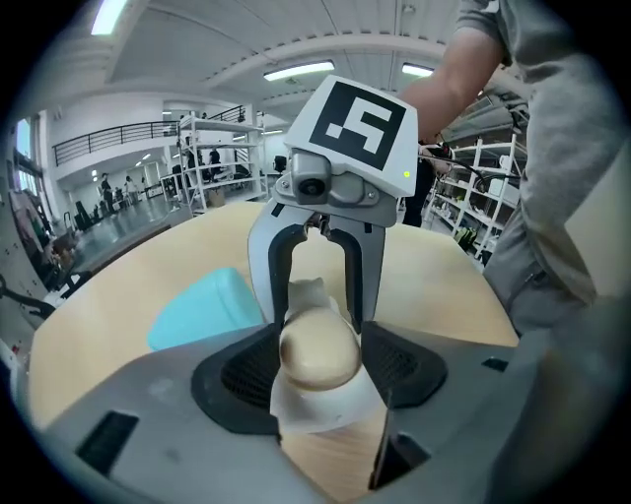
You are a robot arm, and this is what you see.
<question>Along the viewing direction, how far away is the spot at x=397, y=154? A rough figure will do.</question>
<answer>Approx. 10 cm.</answer>
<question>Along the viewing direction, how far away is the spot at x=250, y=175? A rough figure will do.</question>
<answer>Approx. 366 cm.</answer>
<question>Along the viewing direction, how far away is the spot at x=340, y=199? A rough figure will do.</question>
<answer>Approx. 11 cm.</answer>
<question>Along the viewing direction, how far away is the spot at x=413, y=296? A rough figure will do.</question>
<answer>Approx. 25 cm.</answer>
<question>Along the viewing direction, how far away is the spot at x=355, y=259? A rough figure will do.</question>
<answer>Approx. 13 cm.</answer>
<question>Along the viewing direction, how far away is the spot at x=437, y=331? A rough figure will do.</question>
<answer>Approx. 19 cm.</answer>
